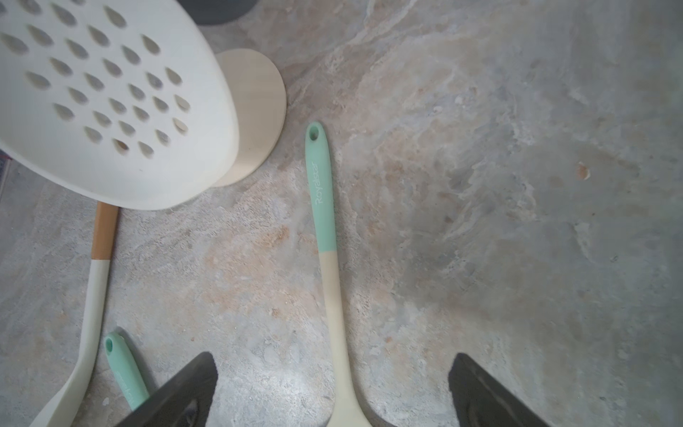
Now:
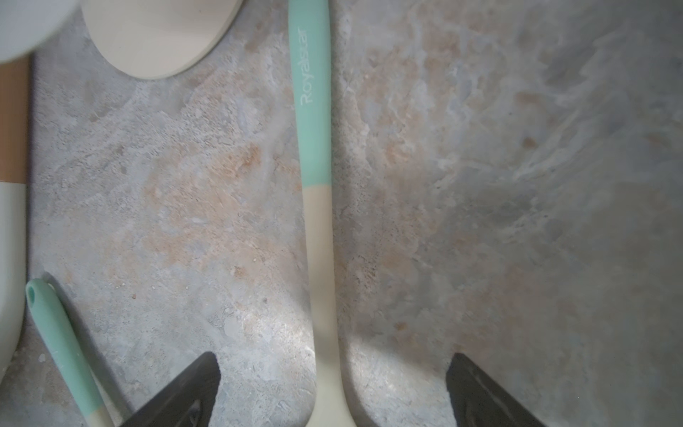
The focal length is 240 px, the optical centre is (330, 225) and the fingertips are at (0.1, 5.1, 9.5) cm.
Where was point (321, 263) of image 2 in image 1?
[332, 300]
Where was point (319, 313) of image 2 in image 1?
[333, 335]
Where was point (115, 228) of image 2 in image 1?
[180, 288]
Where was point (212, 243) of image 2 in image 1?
[255, 293]
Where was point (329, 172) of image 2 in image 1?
[335, 242]
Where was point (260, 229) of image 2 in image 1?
[290, 281]
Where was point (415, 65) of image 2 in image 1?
[380, 178]
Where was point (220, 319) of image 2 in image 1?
[260, 349]
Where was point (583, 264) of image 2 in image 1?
[489, 288]
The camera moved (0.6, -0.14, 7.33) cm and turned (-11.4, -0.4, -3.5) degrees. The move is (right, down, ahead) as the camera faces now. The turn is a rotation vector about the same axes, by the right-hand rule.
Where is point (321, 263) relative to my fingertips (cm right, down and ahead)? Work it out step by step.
In image 1: (332, 300)
Lens distortion: small, but non-square pixels can throw off triangulation
Estimated depth ≈ 12.2 cm
Right of the camera = (x - centre x) * depth / focal length = (321 - 330) * 12.2 / 240 = -0.5 cm
Down from the camera = (y - centre y) * depth / focal length = (263 - 225) * 12.2 / 240 = 1.9 cm
From the fingertips = (right, down, depth) - fingertips = (-0.5, 1.9, 12.2) - (0.1, 5.1, 9.5) = (-0.6, -3.2, 2.7) cm
Would the fingertips close on that exact spot? no
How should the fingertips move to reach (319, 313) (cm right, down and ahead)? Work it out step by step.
In image 1: (333, 335)
Lens distortion: small, but non-square pixels can throw off triangulation
Estimated depth ≈ 12.4 cm
Right of the camera ≈ -0.6 cm
Down from the camera ≈ 4.2 cm
From the fingertips = (right, down, depth) - fingertips = (-0.6, 4.2, 12.4) - (0.1, 5.1, 9.5) = (-0.7, -0.9, 2.9) cm
Would the fingertips close on that exact spot? no
